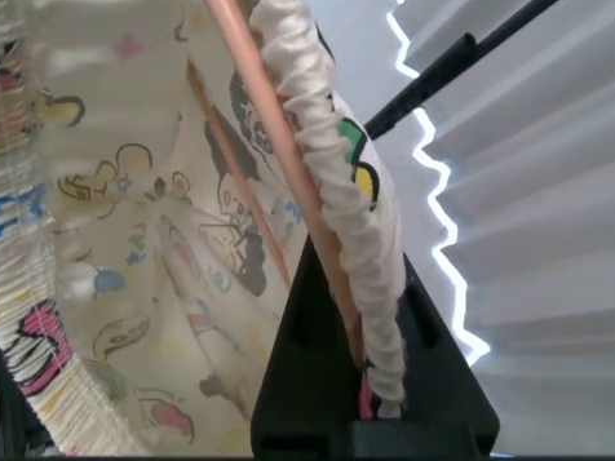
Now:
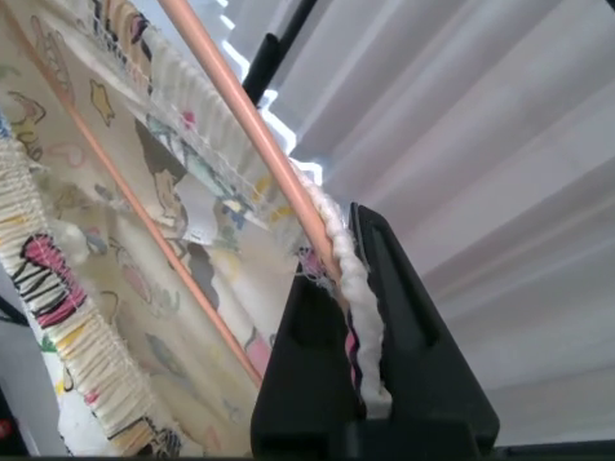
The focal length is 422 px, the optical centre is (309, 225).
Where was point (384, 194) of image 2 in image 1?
[507, 225]
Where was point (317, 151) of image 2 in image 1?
[451, 154]
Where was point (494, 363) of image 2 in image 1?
[574, 446]
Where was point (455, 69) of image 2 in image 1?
out of view
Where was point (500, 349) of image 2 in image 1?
[588, 435]
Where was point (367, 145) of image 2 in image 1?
[510, 166]
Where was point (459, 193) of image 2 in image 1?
[604, 254]
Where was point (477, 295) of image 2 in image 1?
[582, 369]
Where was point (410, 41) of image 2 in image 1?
[608, 67]
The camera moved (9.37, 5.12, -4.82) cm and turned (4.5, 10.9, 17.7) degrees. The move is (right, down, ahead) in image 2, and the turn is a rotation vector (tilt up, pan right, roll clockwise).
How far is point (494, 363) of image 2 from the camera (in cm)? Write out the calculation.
Match in image 1: (574, 446)
Lens distortion: too large to triangulate
Estimated depth ≈ 113.0 cm
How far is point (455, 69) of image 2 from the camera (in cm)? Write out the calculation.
Match in image 1: out of view, so can't triangulate
Estimated depth ≈ 105.3 cm
